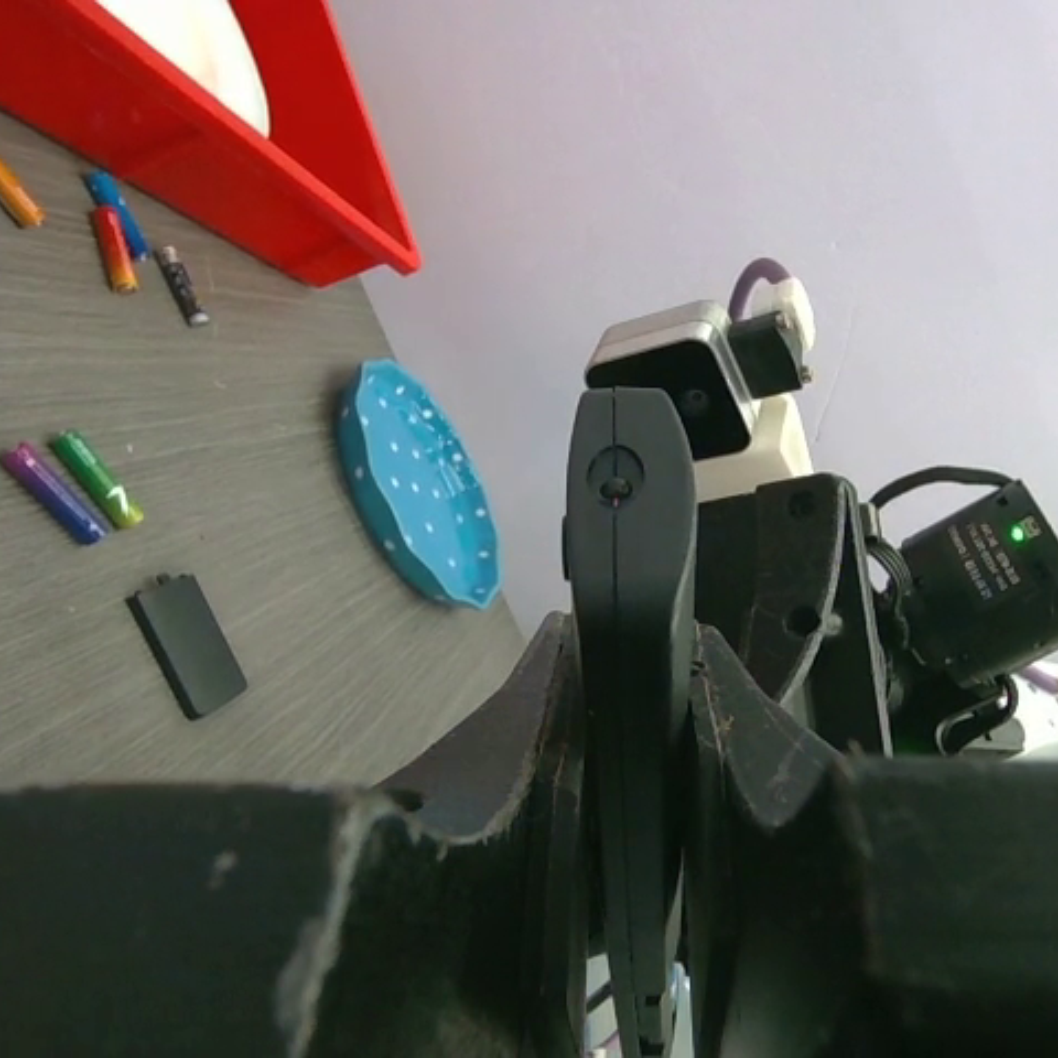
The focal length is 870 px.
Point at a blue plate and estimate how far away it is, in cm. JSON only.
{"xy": [417, 490], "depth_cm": 64.9}
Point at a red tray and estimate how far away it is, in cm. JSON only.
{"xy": [305, 197], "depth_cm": 48.3}
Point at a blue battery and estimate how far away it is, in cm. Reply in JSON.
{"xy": [104, 188], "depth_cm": 41.9}
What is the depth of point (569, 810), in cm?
7.6
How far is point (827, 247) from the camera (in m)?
0.739
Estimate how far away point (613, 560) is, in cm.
9.1
